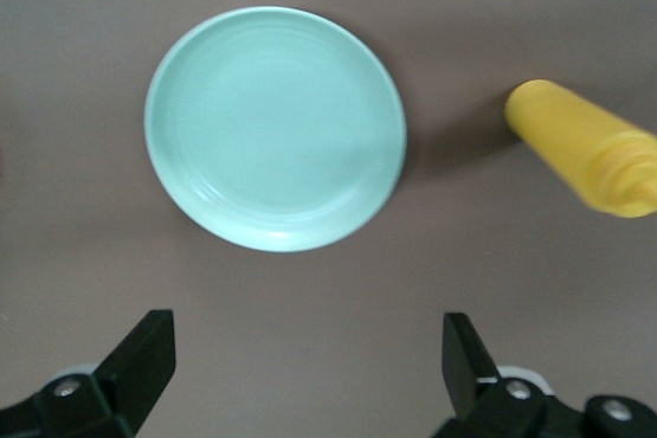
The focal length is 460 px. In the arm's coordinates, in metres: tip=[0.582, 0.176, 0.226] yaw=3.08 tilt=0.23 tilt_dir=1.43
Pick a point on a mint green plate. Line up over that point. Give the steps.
Mint green plate: pixel (277, 128)
Going straight down, the gripper lands at: (332, 137)
Error right in the picture ≈ -0.045 m
Error up in the picture ≈ 0.007 m
Picture right, in the arm's axes = (cos(yaw), sin(yaw)) = (cos(3.08), sin(3.08)) = (-0.998, 0.062)
Picture up, in the arm's axes = (-sin(yaw), cos(yaw)) = (-0.062, -0.998)
Move = error right × picture right + error up × picture up = -0.045 × (-0.998, 0.062) + 0.007 × (-0.062, -0.998) = (0.044, -0.010) m
New position = tip + move = (0.582, 0.176) + (0.044, -0.010) = (0.626, 0.166) m
Distance to move = √(0.044² + (-0.010)²) = 0.045 m
Already lined up (within 0.02 m)? 0.045 ≥ 0.02, so no
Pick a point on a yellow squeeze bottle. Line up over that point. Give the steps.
Yellow squeeze bottle: pixel (591, 155)
Going straight down, the gripper lands at: (332, 137)
Error right in the picture ≈ 0.145 m
Error up in the picture ≈ 0.027 m (measured parallel to the ground, though from here the point appears below the landing spot)
Picture right, in the arm's axes = (cos(yaw), sin(yaw)) = (cos(3.08), sin(3.08)) = (-0.998, 0.062)
Picture up, in the arm's axes = (-sin(yaw), cos(yaw)) = (-0.062, -0.998)
Move = error right × picture right + error up × picture up = 0.145 × (-0.998, 0.062) + 0.027 × (-0.062, -0.998) = (-0.146, -0.018) m
New position = tip + move = (0.582, 0.176) + (-0.146, -0.018) = (0.436, 0.158) m
Distance to move = √((-0.146)² + (-0.018)²) = 0.147 m
Already lined up (within 0.02 m)? 0.147 ≥ 0.02, so no
